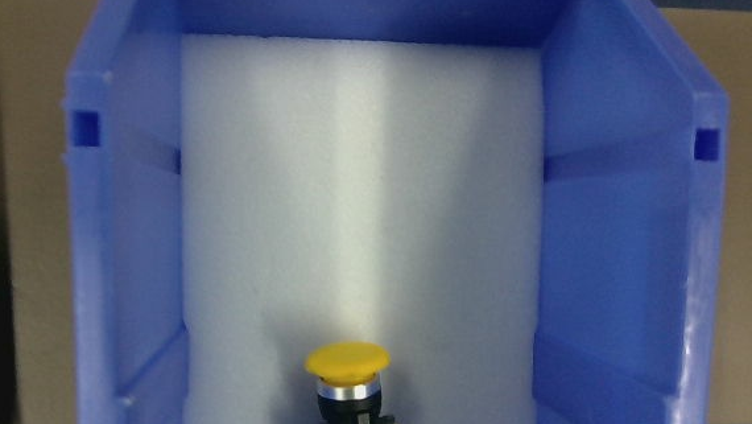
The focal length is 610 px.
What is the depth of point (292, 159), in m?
0.294
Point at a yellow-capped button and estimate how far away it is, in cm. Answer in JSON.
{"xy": [339, 363], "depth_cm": 28.1}
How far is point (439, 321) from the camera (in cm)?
30.4
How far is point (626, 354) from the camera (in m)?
0.235
